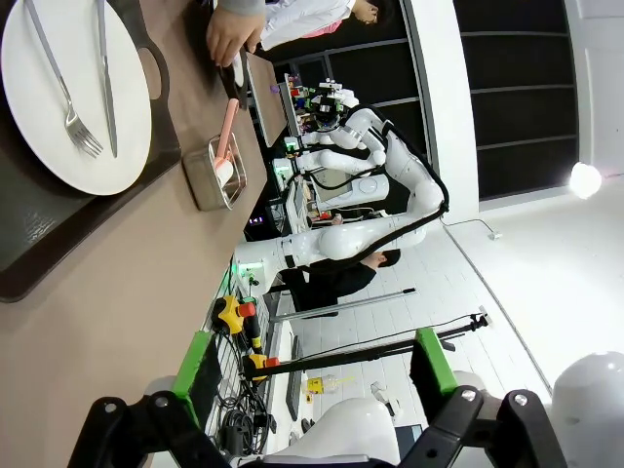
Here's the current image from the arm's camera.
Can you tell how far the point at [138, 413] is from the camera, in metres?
approx. 0.091 metres
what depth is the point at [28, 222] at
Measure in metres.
approx. 0.223 metres
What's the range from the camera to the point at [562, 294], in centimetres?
approx. 306.7 centimetres
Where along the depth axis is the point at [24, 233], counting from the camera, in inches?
approx. 8.6 inches
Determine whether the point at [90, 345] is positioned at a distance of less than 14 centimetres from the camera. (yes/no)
no
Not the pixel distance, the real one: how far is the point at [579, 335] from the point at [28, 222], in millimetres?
approx. 3739 millimetres
